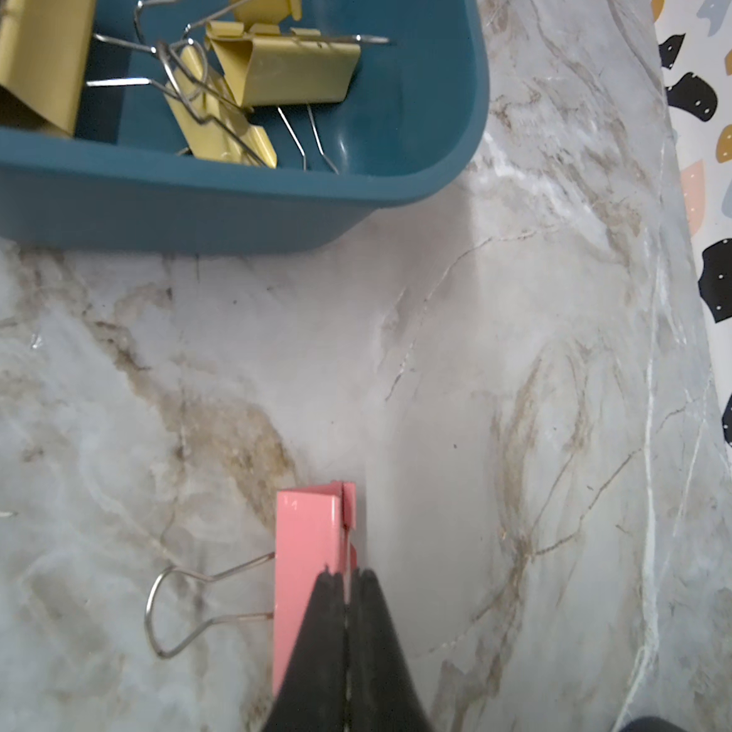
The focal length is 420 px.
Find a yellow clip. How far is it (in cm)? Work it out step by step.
Pixel: (279, 68)
Opposite edges: (219, 62), (352, 75)
Size in pixels = sqrt((352 - 219)^2 + (75 - 62)^2) = 134 px
Actual size: about 4.9 cm
Distance = focal length * actual size / size in pixels = 420 * 4.9 / 134 = 15.4 cm
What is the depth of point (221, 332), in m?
0.14
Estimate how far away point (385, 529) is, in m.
0.16
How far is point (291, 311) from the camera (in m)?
0.15
